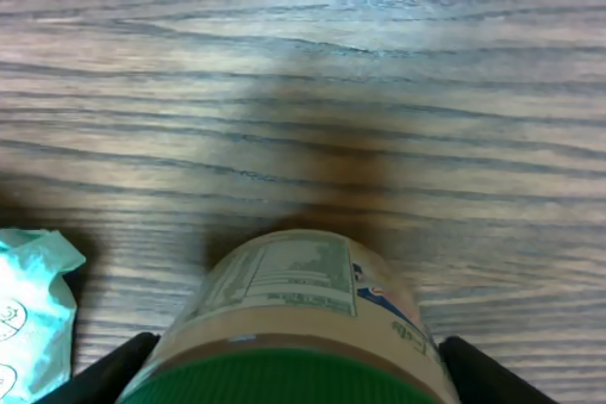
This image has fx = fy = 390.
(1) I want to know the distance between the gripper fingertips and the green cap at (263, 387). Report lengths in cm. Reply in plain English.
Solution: My estimate: 4.1 cm.
